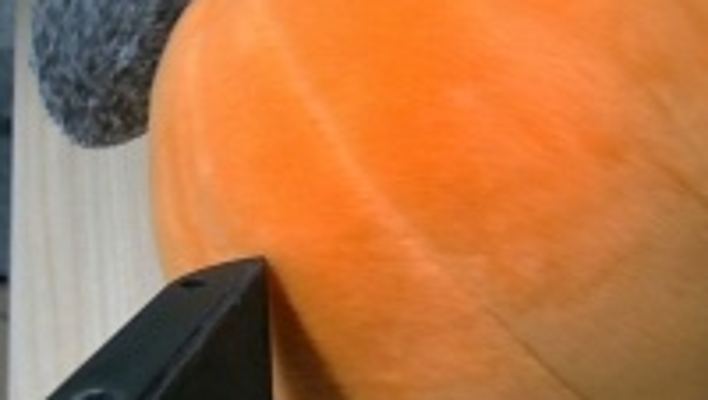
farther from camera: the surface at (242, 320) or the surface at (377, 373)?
the surface at (377, 373)
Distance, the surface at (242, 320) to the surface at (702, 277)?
approx. 5.8 cm
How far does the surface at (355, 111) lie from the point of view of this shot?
approx. 10.4 cm
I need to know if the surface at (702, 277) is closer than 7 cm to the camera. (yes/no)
no
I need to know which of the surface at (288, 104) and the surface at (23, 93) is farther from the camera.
the surface at (23, 93)
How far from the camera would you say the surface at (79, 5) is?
approx. 16.2 cm
